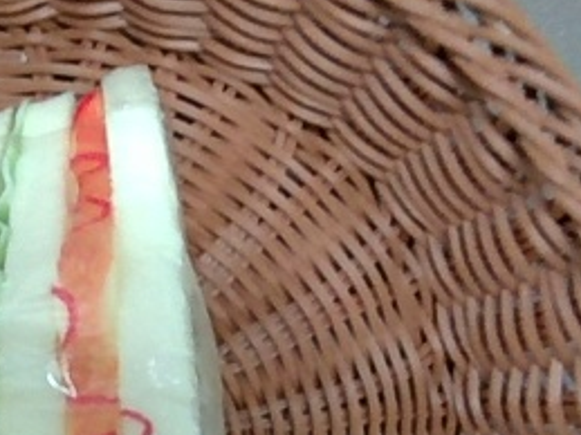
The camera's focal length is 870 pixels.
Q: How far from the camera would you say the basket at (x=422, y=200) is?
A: 0.220m
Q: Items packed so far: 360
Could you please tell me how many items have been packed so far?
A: 360 items
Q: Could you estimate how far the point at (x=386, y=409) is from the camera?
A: 0.228m
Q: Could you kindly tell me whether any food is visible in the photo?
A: Yes, there is some food visible at the left.
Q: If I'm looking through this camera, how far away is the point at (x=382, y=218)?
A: 0.228m
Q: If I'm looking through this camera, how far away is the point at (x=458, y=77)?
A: 0.191m
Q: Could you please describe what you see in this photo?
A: A sandwich with white bread and an orange-red filling sits at the left edge, partly cut off by the frame. It appears to be in clear wrapping with some red markings on it. Brown woven wicker fills most of the rest of the view.
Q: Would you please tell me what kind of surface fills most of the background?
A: The background is mostly a brown, woven wicker surface.
